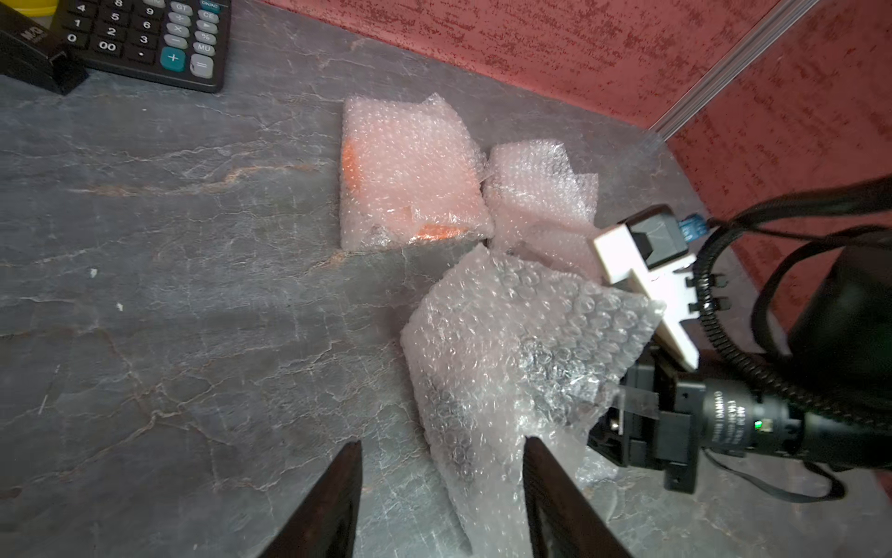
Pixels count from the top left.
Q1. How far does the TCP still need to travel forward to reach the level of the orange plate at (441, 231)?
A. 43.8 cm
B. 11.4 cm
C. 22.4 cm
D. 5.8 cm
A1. C.

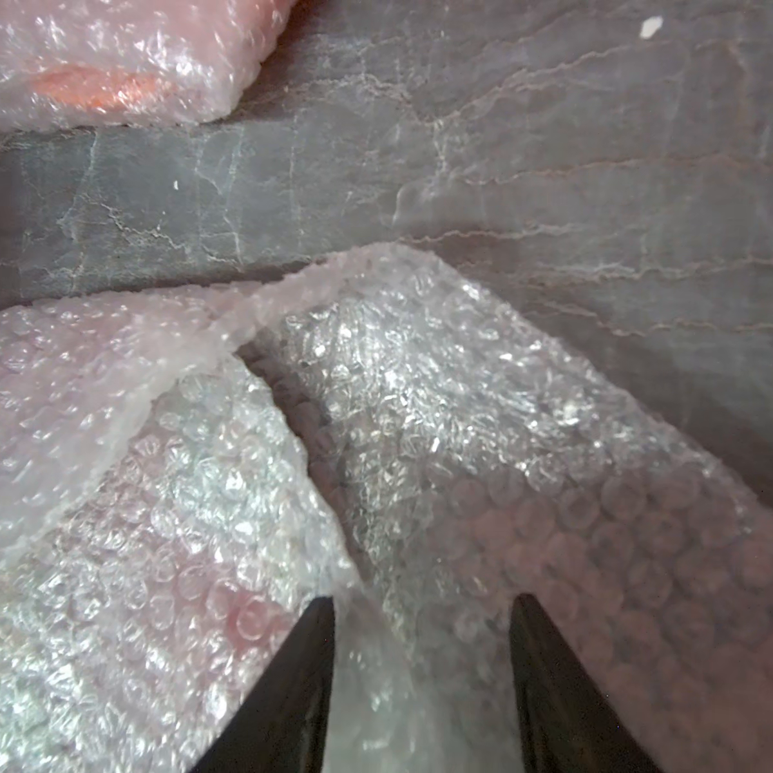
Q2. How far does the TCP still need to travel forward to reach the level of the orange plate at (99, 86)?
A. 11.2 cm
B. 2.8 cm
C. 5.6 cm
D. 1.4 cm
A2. A.

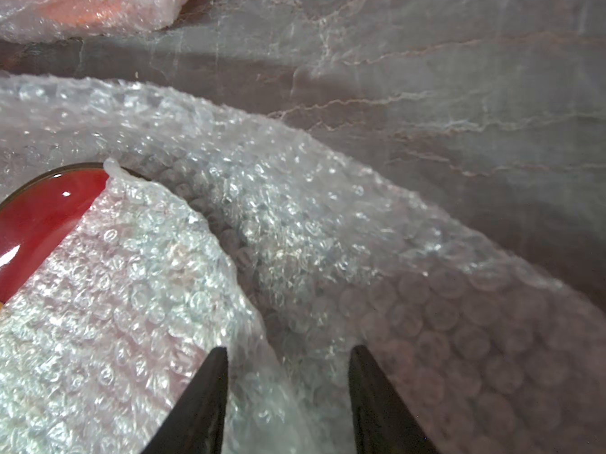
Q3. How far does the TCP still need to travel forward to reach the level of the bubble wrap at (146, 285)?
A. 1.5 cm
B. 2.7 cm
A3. B.

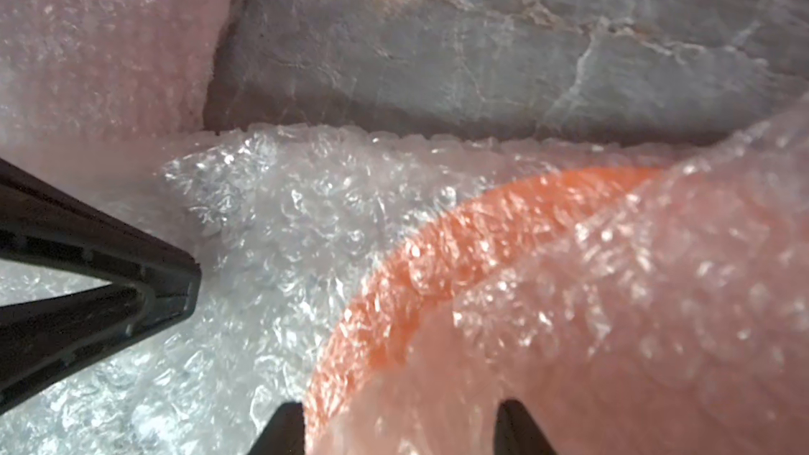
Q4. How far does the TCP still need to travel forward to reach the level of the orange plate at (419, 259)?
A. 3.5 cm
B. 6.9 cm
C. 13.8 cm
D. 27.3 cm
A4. A.

